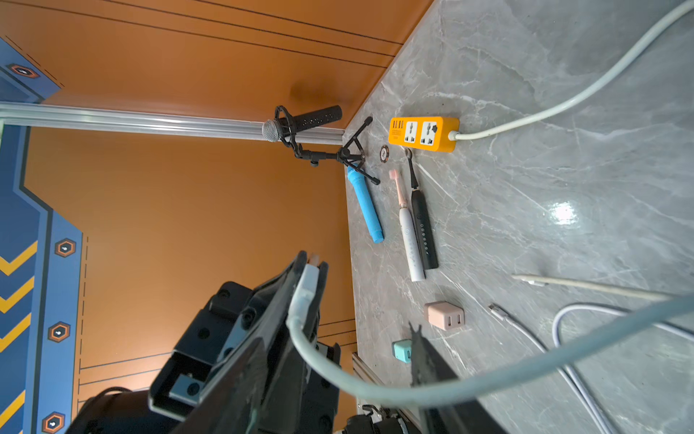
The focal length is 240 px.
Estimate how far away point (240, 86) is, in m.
0.635
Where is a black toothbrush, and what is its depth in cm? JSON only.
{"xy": [420, 213], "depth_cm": 44.1}
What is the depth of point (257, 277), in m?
0.782
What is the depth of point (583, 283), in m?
0.233
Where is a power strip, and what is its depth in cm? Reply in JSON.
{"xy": [423, 133], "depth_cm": 40.8}
